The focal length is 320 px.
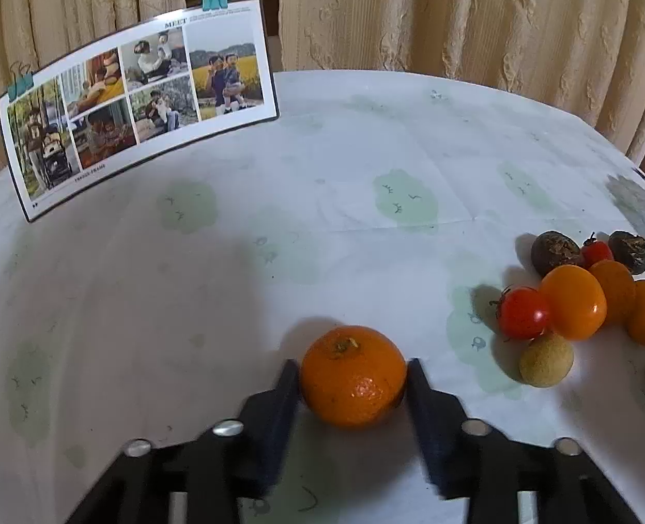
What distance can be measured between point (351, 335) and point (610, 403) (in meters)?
0.148

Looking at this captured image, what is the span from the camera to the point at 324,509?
9.0 cm

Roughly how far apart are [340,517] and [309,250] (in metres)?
0.134

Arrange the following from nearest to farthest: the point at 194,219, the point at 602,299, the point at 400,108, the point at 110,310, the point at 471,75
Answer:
the point at 602,299 < the point at 110,310 < the point at 194,219 < the point at 400,108 < the point at 471,75

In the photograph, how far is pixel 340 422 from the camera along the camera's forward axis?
0.316 feet

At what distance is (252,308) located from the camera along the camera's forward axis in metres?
0.153

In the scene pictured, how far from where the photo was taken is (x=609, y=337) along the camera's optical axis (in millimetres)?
129

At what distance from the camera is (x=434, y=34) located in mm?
504

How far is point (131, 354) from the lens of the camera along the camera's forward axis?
13.4 centimetres

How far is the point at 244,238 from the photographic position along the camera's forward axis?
0.187 m

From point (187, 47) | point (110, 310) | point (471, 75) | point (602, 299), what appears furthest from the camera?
point (471, 75)

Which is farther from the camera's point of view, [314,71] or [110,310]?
[314,71]

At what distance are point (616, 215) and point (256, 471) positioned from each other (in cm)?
36.5

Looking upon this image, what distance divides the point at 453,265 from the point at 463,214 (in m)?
0.052

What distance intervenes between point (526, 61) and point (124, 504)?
38.79 inches

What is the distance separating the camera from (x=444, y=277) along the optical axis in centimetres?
16.4

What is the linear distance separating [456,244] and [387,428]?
0.119 metres

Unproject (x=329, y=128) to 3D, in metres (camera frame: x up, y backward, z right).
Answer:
(0.130, -0.292, 0.005)

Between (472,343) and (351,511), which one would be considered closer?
(351,511)

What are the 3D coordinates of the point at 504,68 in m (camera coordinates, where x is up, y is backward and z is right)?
(0.443, -0.524, 0.386)

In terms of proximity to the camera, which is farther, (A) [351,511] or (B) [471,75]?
(B) [471,75]

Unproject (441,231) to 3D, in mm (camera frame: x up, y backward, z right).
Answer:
(20, -190, 74)

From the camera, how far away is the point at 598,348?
126 millimetres
